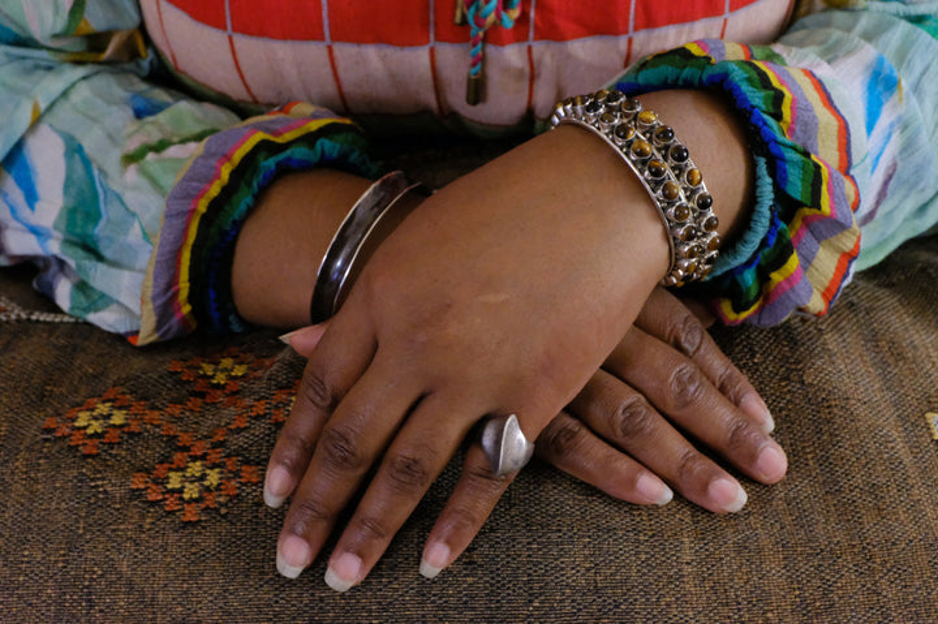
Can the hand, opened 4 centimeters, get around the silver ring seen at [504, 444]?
yep
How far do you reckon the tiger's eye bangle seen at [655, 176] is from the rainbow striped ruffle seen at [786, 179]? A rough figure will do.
5 centimeters
